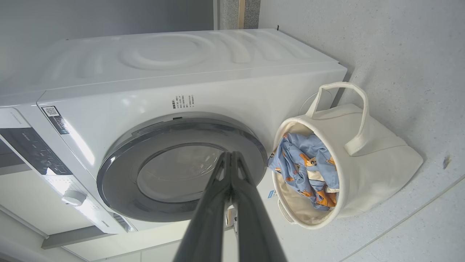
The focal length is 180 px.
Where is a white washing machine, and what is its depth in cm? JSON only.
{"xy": [126, 107], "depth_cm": 38.5}
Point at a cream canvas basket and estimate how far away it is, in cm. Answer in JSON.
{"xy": [378, 163], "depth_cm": 33.2}
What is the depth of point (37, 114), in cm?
35.5
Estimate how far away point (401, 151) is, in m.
0.34
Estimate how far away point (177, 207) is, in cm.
67.0
